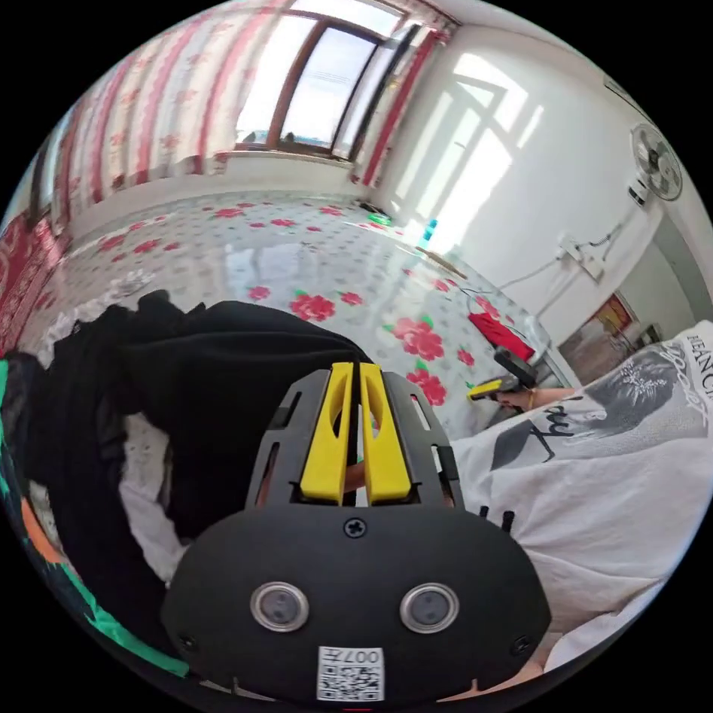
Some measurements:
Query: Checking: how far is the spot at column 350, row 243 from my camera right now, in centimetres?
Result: 97.8 centimetres
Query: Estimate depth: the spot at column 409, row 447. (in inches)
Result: 2.8 inches
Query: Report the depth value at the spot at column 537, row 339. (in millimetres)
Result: 981 millimetres
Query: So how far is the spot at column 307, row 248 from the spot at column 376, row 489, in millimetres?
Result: 941 millimetres
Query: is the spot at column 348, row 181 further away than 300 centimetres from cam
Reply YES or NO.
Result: NO
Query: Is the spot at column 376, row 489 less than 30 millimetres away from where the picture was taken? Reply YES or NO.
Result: NO
